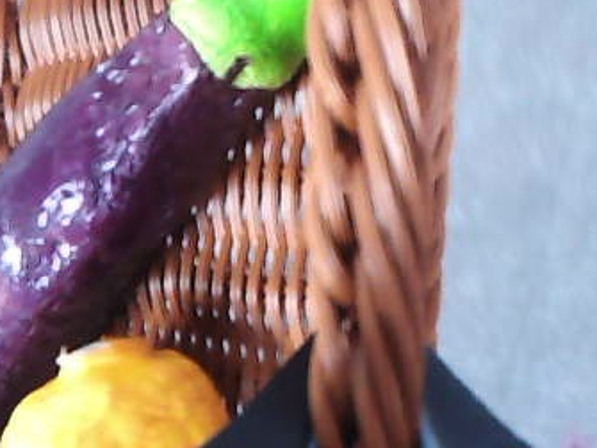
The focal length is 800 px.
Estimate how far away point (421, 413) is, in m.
0.10
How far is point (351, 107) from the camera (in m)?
0.10
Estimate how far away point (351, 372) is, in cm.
9.6
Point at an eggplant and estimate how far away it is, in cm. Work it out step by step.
Position in the image: (75, 247)
Edges: (14, 152), (154, 257)
Span in pixels = √((154 − 14)² + (257 − 152)²) = 175 px
Actual span ≈ 4.0 cm
Distance from the camera = focal length × actual span / span in pixels = 800 × 4.0 / 175 = 18.3 cm
